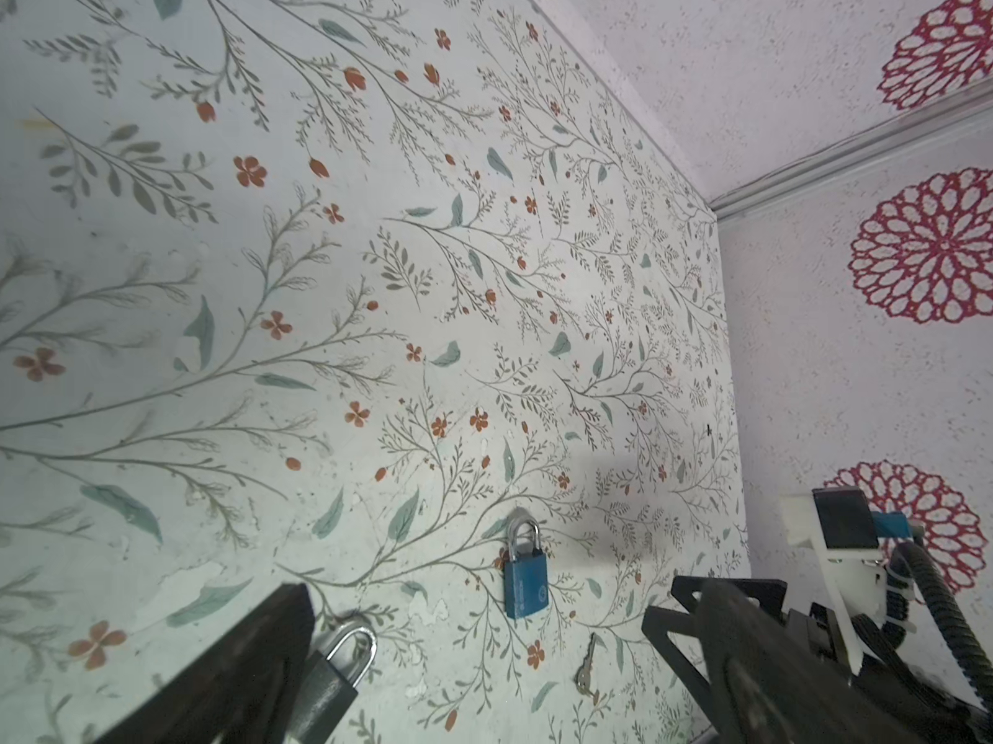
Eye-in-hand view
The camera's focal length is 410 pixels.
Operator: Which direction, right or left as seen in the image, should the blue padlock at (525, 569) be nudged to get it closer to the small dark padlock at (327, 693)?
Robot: left
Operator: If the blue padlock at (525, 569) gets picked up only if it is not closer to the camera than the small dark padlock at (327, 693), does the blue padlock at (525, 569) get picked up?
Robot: yes
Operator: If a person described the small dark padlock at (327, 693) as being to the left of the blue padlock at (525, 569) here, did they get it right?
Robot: yes
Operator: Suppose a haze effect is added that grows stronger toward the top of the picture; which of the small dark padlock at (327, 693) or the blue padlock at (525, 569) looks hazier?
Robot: the blue padlock
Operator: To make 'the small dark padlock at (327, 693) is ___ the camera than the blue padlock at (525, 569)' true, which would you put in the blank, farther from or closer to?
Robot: closer to
